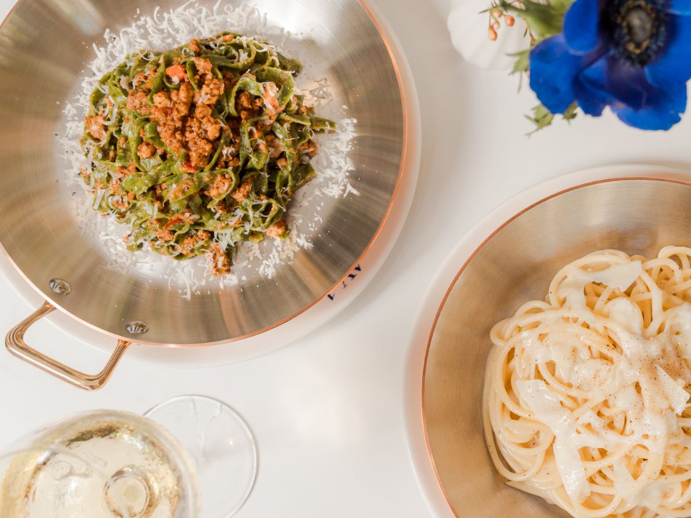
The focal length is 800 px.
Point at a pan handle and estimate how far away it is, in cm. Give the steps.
Position in the image: (55, 364)
Edge pixels: (8, 334), (110, 375)
Size in the image = sqrt((110 - 8)^2 + (375 - 334)^2) = 110 px
Physical size ≈ 6.3 cm
Depth = focal length * physical size / size in the image = 800 * 6.3 / 110 = 45.8 cm
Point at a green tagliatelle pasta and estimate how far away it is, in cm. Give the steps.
Position in the image: (200, 147)
Edge pixels: (96, 198), (302, 97)
Size in the image = sqrt((302 - 96)^2 + (198 - 97)^2) = 229 px
Physical size ≈ 13.7 cm
Depth = focal length * physical size / size in the image = 800 * 13.7 / 229 = 47.9 cm
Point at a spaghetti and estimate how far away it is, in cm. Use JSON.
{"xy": [627, 392], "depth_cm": 45.4}
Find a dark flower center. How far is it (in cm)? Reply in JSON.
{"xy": [634, 23], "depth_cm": 30.4}
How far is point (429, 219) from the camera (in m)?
0.495
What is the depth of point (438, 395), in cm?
46.5
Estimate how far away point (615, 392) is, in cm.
45.7
